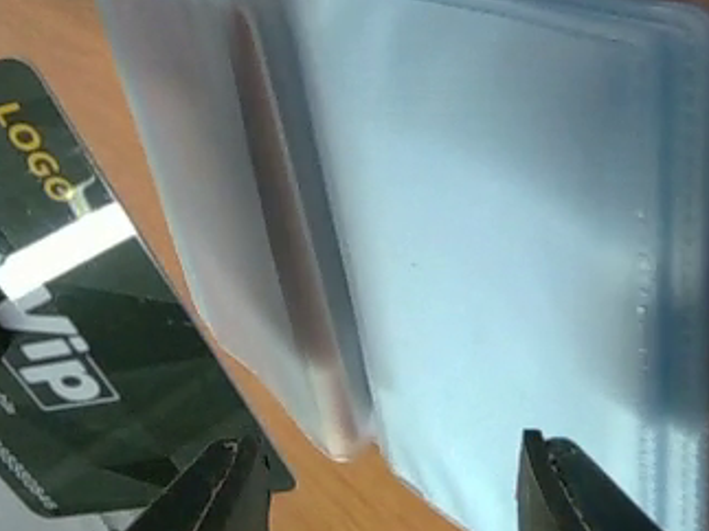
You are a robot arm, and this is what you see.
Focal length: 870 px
**Depth reading at the surface at [569, 220]?**
approx. 9.4 centimeters

**How much larger is the depth of the surface at [95, 411] than that of the surface at [655, 132]?**
approx. 6.4 centimeters

**nearer the camera? the surface at [29, 110] or the surface at [595, 134]**
the surface at [595, 134]

**What is the direct line distance between the surface at [591, 428] and the surface at [95, 411]?**
approx. 8.0 centimeters

**Which is nearer to us in this shot, the surface at [593, 525] or the surface at [591, 428]?**
the surface at [593, 525]

